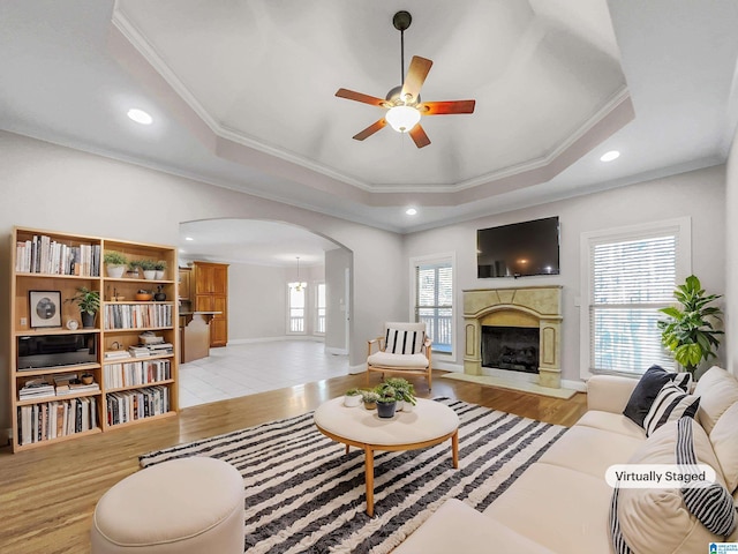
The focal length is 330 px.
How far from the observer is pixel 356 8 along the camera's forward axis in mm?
2367

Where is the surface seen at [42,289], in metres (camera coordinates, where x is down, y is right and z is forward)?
(0.11, -2.96, 3.00)

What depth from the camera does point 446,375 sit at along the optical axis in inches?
215

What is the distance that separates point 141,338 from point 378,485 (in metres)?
2.96

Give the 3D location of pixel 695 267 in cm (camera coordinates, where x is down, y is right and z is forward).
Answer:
(-11, 352, 357)

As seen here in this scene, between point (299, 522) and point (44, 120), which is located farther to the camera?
point (44, 120)

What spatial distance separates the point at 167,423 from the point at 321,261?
25.0 ft

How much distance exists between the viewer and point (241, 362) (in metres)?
6.82

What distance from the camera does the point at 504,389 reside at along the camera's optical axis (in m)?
4.57

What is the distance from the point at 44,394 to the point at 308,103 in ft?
11.5

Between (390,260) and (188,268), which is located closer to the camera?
(390,260)

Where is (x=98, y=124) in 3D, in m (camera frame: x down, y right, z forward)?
(-1.31, -2.31, 2.84)

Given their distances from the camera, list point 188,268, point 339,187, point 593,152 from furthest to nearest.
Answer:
point 188,268 > point 339,187 > point 593,152

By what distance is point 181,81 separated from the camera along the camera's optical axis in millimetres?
2773

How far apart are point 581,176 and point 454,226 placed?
7.15 feet

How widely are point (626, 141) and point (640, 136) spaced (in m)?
0.11

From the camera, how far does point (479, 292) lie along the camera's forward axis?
5.37 meters

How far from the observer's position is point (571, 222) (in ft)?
14.9

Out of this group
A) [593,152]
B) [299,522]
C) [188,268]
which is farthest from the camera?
[188,268]

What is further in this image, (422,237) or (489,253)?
(422,237)

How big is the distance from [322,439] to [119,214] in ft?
9.87

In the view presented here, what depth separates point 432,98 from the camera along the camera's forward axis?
3.29 m

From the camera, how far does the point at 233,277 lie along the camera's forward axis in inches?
406
